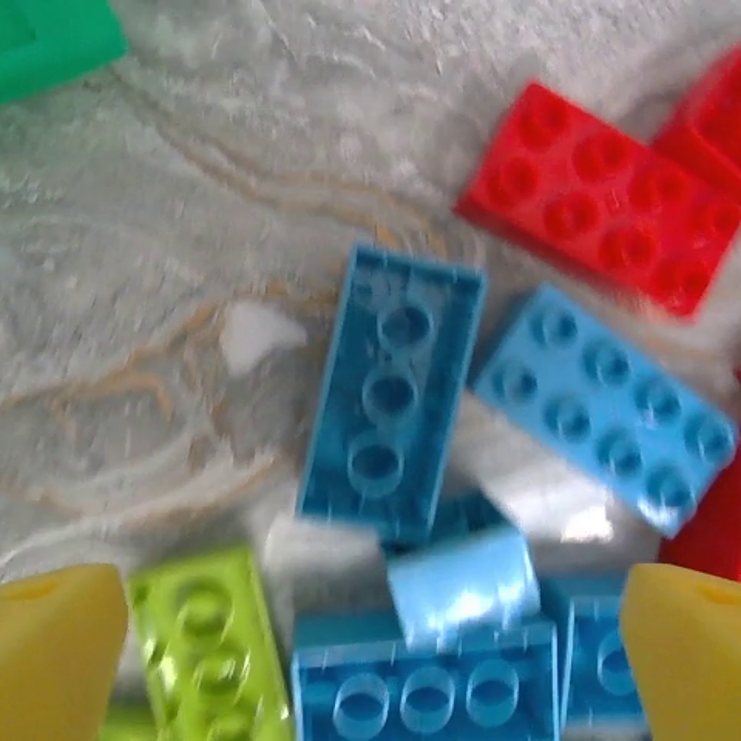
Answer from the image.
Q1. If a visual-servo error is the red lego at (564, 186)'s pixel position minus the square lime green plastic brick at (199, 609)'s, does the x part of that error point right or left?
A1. right

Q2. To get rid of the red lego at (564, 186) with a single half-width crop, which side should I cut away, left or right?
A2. right

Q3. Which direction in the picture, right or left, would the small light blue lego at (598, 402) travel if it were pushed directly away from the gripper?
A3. right

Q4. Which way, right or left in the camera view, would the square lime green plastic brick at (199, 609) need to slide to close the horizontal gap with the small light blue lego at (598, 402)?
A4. right

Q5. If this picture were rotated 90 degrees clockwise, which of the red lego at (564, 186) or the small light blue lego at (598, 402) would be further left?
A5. the small light blue lego

